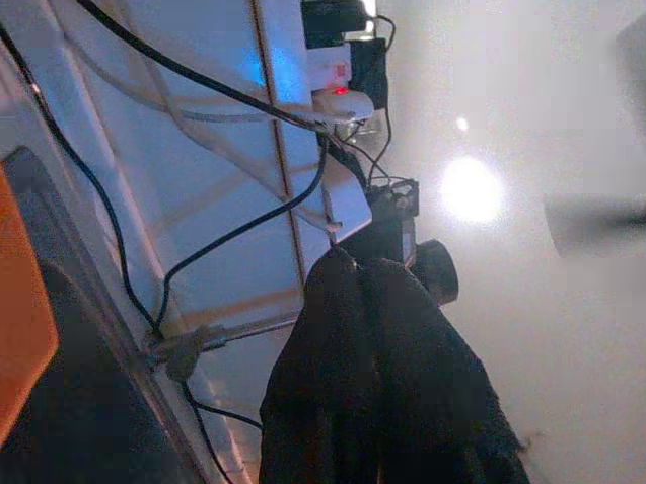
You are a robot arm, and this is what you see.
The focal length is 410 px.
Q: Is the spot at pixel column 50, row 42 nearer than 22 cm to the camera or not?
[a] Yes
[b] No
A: [b] No
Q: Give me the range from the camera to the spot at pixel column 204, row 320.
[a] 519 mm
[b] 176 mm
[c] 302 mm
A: [a] 519 mm
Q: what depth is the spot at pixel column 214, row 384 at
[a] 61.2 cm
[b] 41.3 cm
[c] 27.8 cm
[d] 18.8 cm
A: [a] 61.2 cm
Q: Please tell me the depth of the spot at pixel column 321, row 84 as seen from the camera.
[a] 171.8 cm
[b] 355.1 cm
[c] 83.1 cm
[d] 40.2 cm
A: [d] 40.2 cm
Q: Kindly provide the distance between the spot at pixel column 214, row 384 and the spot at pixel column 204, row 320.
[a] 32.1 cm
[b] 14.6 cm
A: [b] 14.6 cm
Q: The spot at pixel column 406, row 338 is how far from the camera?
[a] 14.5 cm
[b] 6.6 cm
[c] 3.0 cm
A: [b] 6.6 cm
